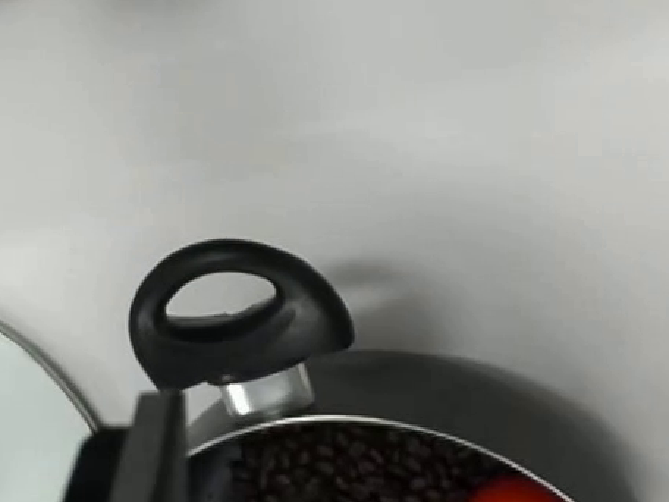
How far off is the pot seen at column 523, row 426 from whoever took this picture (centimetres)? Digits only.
42.6
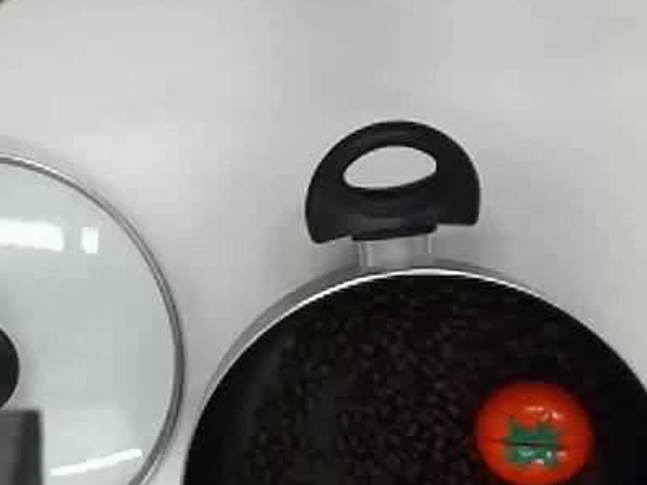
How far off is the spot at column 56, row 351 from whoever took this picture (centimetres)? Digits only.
71.6
